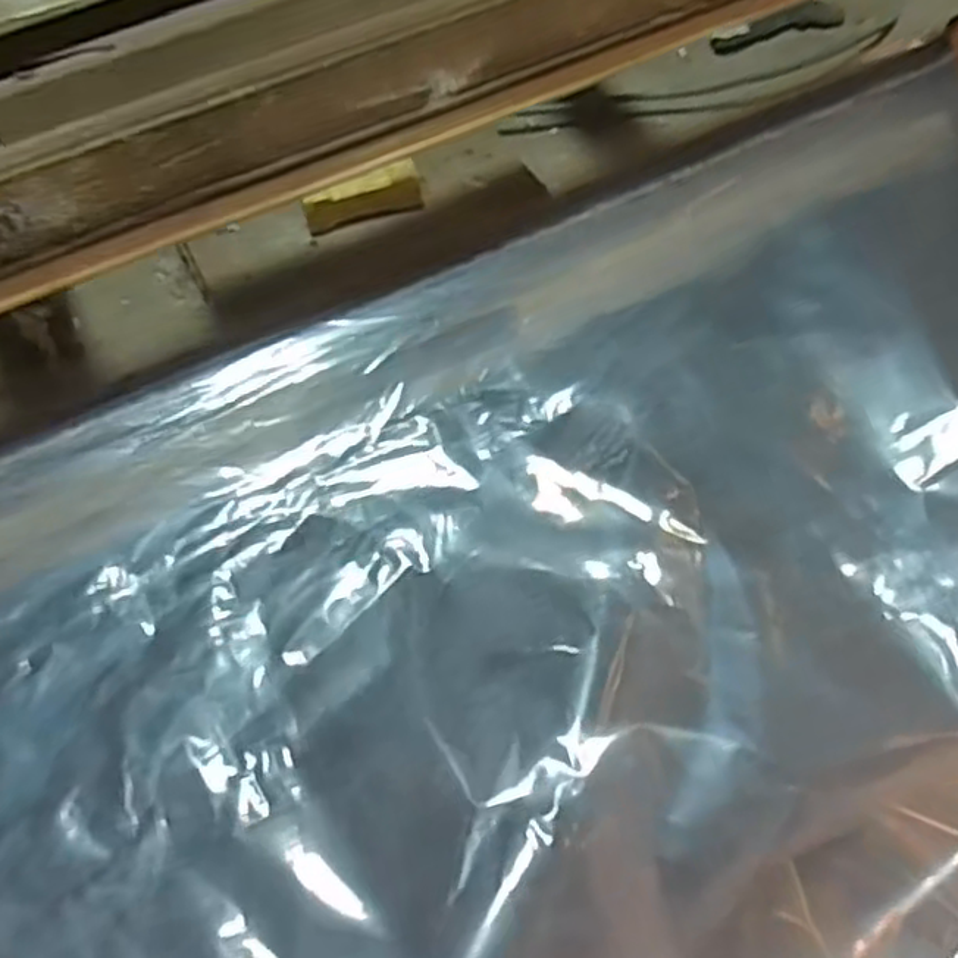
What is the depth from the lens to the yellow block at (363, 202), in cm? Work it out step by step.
Opposite edges: (303, 213), (419, 181)
Actual size parallel to the image plane ≈ 4.9 cm
Size in pixels = √((419 − 303)² + (213 − 181)²) = 120 px
Focal length ≈ 930 px
Distance = focal length × actual size / size in pixels = 930 × 4.9 / 120 = 38.0 cm
